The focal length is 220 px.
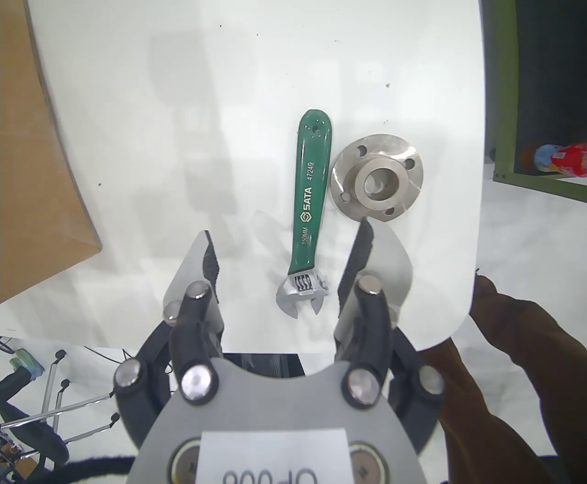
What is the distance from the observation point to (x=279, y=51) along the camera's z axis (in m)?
0.132

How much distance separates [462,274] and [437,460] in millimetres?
1637

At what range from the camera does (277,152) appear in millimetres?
154

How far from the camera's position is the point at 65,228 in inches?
7.33

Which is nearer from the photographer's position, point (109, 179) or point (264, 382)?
point (264, 382)

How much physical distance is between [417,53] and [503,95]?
0.614m

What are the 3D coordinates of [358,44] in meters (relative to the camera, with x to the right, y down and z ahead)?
(0.044, -0.113, 0.123)

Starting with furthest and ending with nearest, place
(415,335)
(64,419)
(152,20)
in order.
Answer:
1. (64,419)
2. (415,335)
3. (152,20)

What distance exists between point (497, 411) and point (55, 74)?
162.4cm

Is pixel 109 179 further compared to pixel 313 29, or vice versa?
pixel 109 179

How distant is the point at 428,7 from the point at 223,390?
0.669ft

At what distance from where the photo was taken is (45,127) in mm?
170

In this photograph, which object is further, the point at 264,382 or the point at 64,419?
the point at 64,419

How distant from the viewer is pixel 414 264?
16.0 centimetres

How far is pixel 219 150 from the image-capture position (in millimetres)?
162

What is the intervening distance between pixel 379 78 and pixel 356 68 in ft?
0.051

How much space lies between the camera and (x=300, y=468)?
47 millimetres

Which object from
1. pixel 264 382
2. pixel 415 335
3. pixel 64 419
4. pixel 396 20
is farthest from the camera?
pixel 64 419

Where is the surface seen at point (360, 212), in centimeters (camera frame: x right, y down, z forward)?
(5.0, -1.4, 14.5)

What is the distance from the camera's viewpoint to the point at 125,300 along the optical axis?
0.774ft

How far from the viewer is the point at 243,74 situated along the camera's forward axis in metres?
0.141

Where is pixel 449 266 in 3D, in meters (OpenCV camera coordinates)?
(0.121, 0.024, 0.155)

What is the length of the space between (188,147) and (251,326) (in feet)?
0.547
